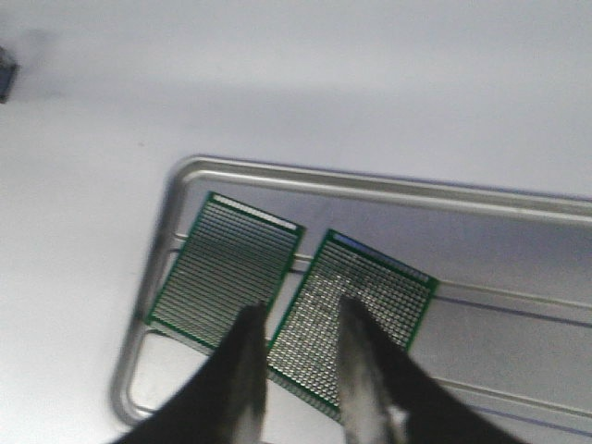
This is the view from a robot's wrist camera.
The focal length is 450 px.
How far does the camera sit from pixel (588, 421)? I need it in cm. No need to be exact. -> 19 centimeters
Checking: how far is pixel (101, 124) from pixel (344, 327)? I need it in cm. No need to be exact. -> 25 centimeters
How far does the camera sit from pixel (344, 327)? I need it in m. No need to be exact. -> 0.10 meters
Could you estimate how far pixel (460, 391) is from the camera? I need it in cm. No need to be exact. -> 20 centimeters
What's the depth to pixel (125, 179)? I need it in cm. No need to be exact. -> 28 centimeters
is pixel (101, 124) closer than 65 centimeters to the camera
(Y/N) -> Y
